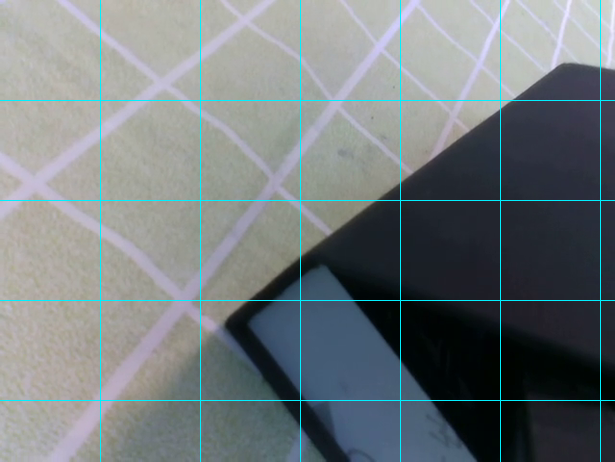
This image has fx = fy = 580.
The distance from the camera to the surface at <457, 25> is 27.7 cm.
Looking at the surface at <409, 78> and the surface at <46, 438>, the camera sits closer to the surface at <46, 438>.
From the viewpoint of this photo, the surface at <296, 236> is 15.6 cm away.
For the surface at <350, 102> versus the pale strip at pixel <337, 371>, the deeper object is the surface at <350, 102>.
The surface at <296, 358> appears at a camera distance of 12.3 cm.
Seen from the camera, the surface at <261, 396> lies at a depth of 12.9 cm.
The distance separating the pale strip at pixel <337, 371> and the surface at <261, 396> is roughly 2.2 cm.
